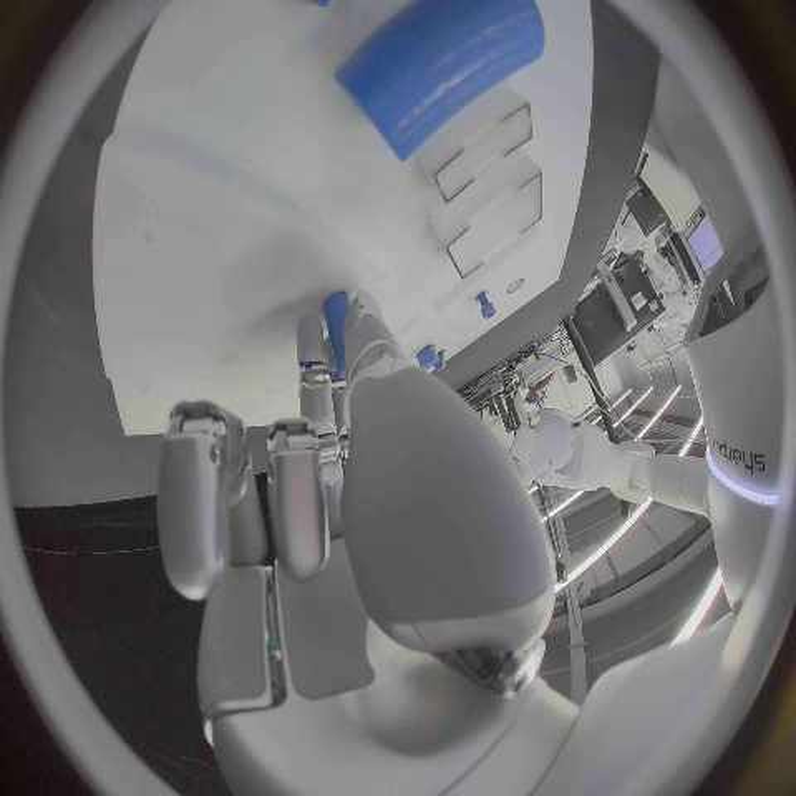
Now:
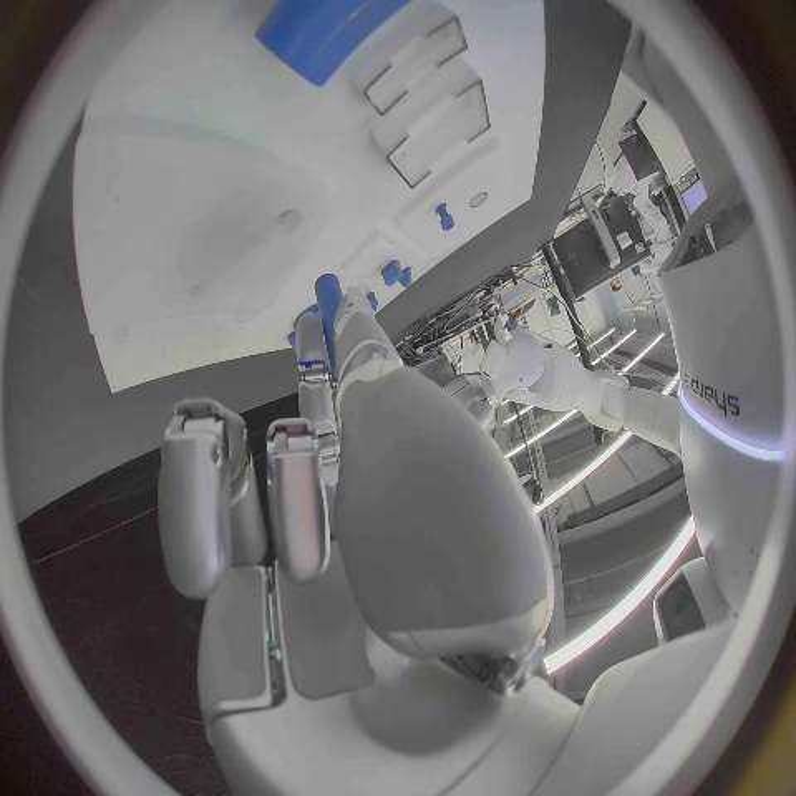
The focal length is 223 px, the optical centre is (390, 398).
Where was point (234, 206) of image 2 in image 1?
[281, 279]
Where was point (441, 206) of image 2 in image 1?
[482, 293]
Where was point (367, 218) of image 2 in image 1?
[411, 303]
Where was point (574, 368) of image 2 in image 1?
[601, 445]
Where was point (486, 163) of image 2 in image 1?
[526, 249]
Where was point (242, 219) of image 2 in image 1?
[288, 294]
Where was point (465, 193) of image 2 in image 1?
[504, 280]
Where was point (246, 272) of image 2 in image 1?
[284, 348]
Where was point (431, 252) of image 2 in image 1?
[465, 336]
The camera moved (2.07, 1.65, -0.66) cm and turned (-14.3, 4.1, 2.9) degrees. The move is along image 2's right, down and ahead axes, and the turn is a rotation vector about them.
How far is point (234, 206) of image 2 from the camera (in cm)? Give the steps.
Same point in image 1: (281, 279)
Lens distortion: too large to triangulate
Estimated depth ≈ 9.0 cm
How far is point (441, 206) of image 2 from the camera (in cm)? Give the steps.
Same point in image 1: (482, 293)
Lens distortion: too large to triangulate
Estimated depth ≈ 18.5 cm
